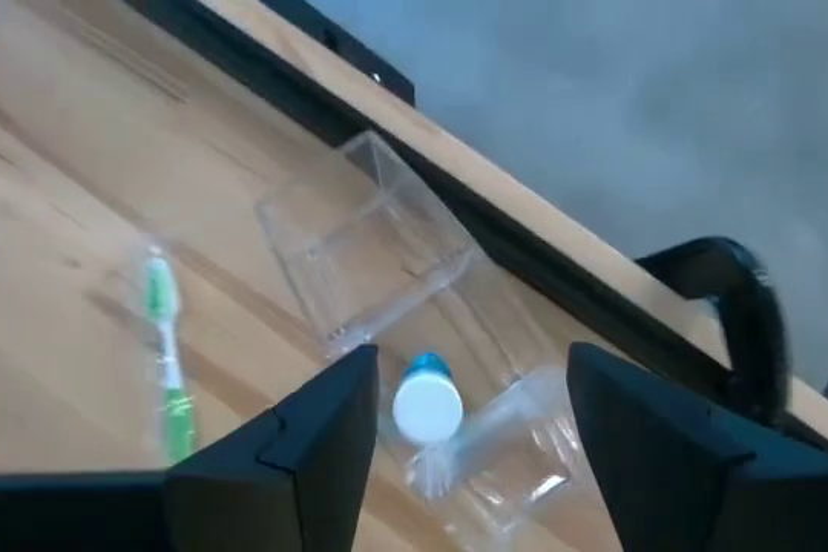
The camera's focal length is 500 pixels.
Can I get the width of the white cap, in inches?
~0.9 in
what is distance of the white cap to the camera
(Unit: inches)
~6.2 in
